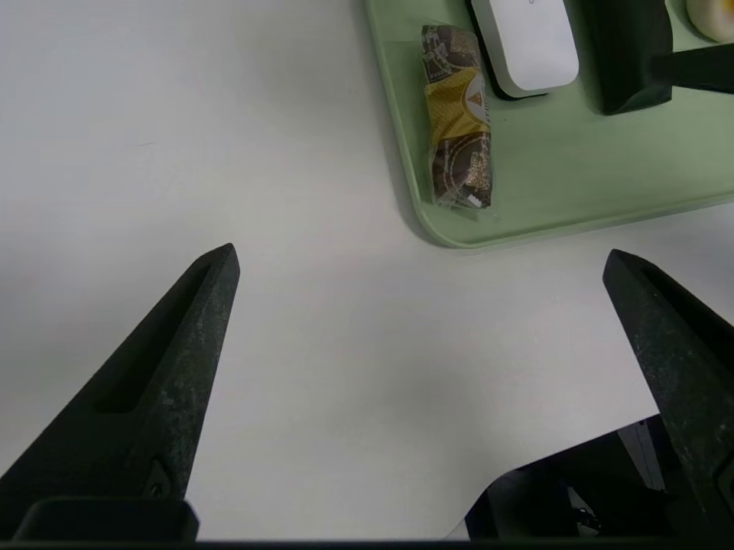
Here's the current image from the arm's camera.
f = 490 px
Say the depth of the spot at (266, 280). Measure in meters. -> ~0.282 m.
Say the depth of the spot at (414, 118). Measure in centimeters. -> ~32.2 cm.
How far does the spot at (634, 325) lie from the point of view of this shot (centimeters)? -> ~11.1 cm.
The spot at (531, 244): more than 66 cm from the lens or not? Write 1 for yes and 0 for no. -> 0
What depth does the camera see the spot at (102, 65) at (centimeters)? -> ~27.5 cm.
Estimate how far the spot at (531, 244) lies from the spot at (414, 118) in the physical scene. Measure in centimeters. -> ~11.6 cm.
